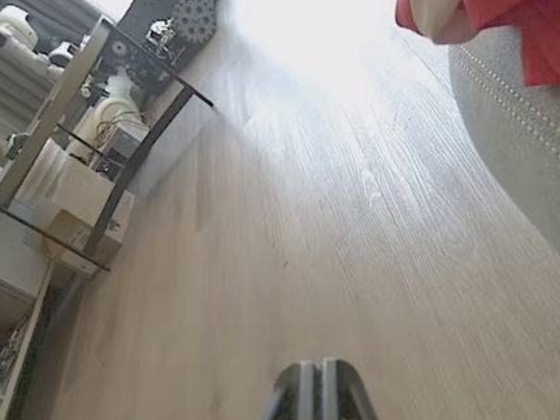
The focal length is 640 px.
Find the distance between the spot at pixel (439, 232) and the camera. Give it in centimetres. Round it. 91 centimetres, roughly.
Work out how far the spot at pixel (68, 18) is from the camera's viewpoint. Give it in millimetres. Somewhere near 3732 millimetres.
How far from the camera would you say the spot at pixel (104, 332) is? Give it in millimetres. That's 2058 millimetres.
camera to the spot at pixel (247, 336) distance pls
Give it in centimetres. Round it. The depth is 122 centimetres.
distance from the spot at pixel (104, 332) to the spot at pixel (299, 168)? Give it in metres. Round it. I'd say 0.97 metres.
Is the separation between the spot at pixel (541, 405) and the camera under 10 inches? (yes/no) no
